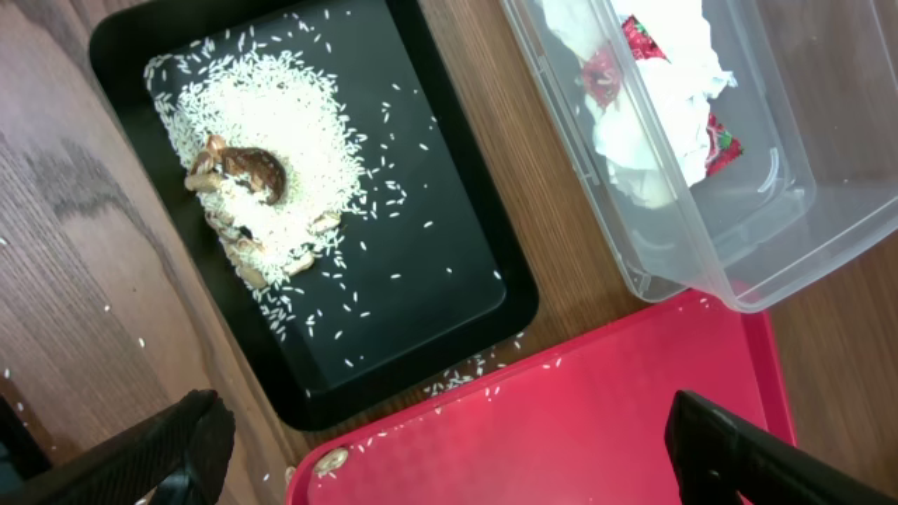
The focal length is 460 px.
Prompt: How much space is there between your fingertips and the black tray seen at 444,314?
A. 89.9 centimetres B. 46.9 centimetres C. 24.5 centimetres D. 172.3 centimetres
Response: C. 24.5 centimetres

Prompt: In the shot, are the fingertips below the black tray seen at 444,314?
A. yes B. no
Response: A. yes

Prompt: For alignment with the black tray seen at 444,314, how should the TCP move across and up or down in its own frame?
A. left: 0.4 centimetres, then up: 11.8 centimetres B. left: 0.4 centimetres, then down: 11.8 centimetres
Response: B. left: 0.4 centimetres, then down: 11.8 centimetres

